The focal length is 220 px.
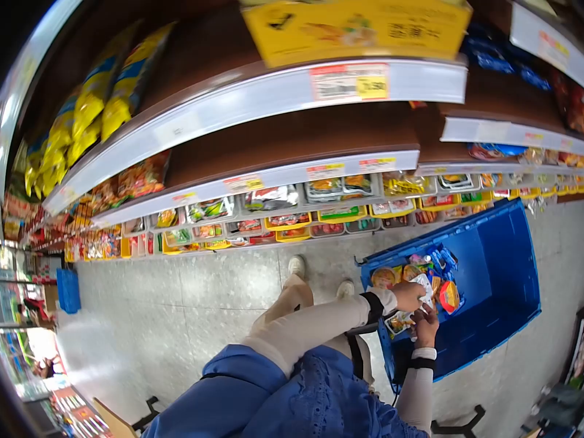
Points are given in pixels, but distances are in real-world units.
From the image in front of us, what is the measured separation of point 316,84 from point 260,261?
1.252m

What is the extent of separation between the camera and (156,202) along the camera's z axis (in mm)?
446

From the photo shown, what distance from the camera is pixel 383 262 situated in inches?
19.71

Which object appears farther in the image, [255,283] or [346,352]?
[255,283]

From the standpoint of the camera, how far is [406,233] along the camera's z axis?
116.1 centimetres

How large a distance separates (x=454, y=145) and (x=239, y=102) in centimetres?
42.8

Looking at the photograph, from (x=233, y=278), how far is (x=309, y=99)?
1.334 m

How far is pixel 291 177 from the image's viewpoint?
38.8 cm

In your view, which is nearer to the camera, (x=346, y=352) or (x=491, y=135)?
(x=491, y=135)

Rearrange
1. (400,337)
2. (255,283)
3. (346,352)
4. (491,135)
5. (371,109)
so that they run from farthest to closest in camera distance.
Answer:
(255,283) > (400,337) > (346,352) > (371,109) > (491,135)

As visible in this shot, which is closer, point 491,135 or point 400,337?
point 491,135

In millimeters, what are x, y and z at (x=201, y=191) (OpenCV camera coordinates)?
(-180, -55, 416)

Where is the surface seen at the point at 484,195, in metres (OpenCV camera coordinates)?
(0.748, -0.101, 0.630)

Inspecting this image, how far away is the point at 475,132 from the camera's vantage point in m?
0.231

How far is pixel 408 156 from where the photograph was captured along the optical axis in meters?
0.334

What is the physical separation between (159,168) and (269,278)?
102.9 cm

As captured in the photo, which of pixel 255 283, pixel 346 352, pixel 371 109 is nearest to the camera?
pixel 371 109

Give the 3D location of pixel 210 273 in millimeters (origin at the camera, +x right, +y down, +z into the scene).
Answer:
(-549, 354, 1397)

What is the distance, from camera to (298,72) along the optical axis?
6.62 inches

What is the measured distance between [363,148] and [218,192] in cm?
27.6

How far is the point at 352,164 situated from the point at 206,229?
27.49 inches

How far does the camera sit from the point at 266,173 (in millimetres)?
385

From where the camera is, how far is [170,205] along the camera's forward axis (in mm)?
448
